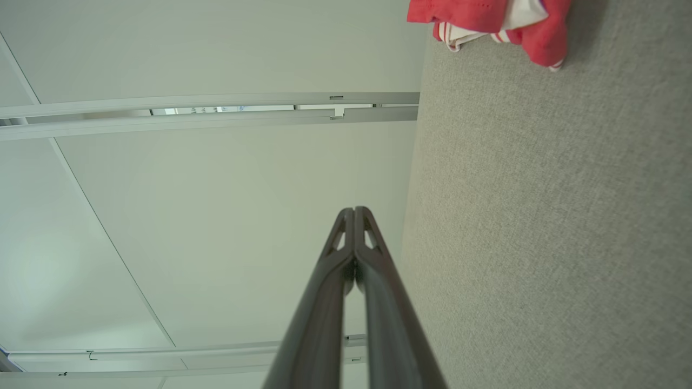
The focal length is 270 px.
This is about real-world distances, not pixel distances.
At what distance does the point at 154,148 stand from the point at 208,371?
1277 millimetres

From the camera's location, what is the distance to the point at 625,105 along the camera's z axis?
4.56 inches

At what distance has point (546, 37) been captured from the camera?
0.421 ft

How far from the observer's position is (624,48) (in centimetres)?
11.4

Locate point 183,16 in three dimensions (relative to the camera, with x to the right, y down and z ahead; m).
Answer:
(-0.357, -0.388, 0.578)

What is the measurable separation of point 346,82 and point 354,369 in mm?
1069

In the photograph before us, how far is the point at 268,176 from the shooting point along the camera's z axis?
2.599 feet

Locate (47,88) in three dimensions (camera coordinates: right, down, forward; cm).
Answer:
(-74.0, -25.8, 62.8)

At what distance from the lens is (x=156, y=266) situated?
37.86 inches

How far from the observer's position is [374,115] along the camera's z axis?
71.9 centimetres

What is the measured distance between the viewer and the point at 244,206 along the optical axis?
0.841 metres

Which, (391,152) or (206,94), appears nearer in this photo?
(206,94)

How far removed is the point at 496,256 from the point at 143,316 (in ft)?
4.647

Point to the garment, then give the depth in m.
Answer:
(487, 15), 0.140 m

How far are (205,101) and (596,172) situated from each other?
0.744 m

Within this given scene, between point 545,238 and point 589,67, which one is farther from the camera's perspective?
point 545,238

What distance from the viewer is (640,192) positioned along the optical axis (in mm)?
113

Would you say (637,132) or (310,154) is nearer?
(637,132)
